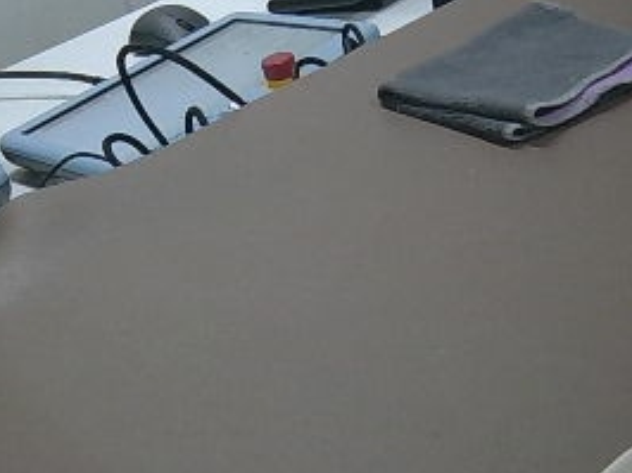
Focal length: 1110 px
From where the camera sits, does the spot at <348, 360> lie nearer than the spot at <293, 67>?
yes
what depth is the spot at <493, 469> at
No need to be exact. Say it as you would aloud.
thirty-four centimetres
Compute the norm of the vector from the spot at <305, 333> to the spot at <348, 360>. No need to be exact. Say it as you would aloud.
three centimetres
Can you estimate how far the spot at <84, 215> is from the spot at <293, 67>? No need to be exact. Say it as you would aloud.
thirty-six centimetres
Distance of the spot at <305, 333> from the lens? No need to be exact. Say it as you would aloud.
forty-four centimetres
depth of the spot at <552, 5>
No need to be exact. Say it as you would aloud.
sixty-six centimetres
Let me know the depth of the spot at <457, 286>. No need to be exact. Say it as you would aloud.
forty-four centimetres
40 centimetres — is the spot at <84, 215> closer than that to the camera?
no
